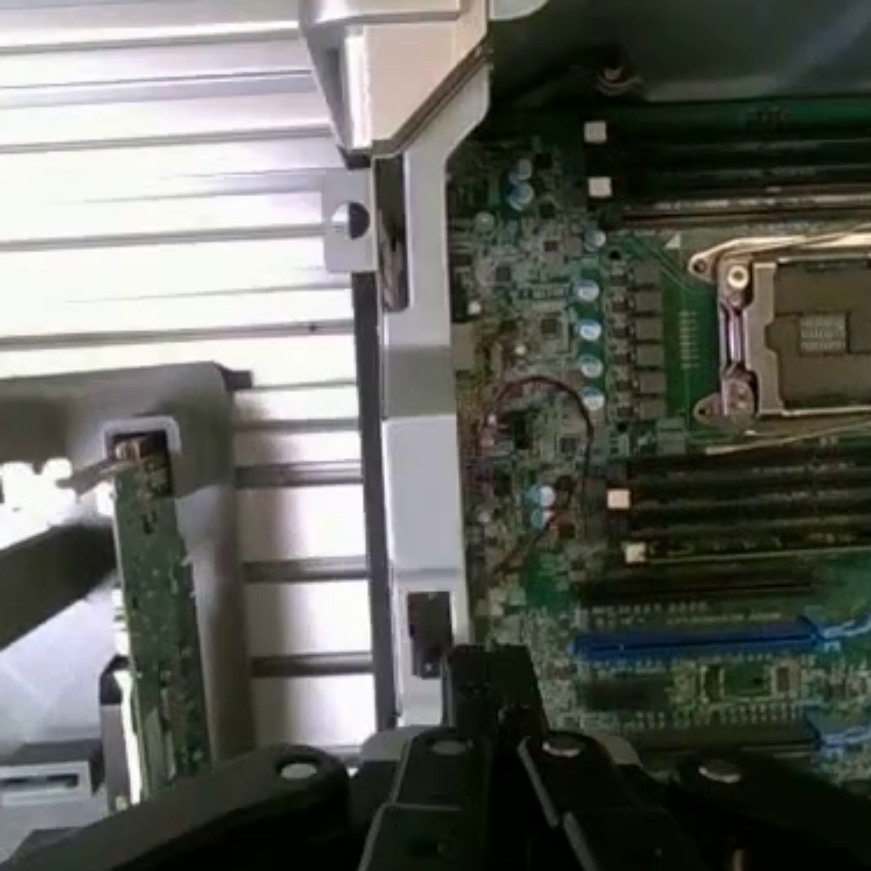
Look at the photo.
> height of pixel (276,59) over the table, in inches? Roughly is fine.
Approx. 0 inches.
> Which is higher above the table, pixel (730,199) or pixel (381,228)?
Pixel (381,228).
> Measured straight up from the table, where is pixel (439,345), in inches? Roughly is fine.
Approx. 6 inches.
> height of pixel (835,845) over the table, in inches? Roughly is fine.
Approx. 11 inches.
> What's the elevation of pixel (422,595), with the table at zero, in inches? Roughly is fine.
Approx. 6 inches.
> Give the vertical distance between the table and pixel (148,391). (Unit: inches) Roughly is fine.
Approx. 0 inches.
